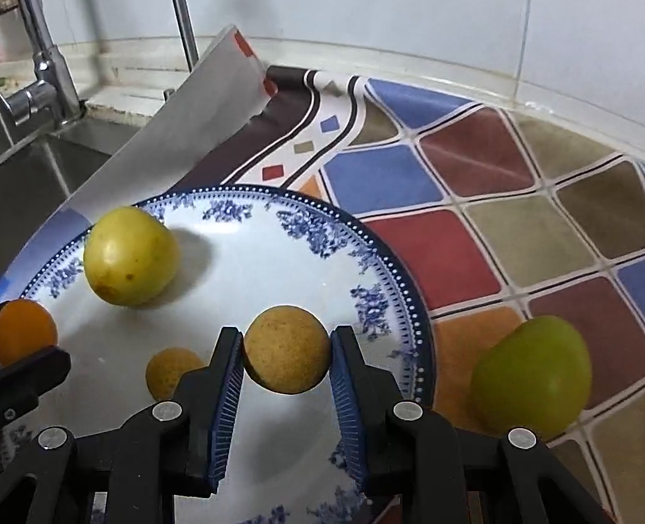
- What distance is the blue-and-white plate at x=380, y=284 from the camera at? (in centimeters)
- Approx. 18.1 cm.
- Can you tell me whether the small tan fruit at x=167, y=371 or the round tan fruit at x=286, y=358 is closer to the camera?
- The round tan fruit.
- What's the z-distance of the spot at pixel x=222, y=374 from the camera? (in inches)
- Approx. 3.6 in.
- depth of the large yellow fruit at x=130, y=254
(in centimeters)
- Approx. 16.0 cm.
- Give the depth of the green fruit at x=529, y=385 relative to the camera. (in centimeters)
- Approx. 11.4 cm.
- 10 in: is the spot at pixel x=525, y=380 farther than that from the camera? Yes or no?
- No.
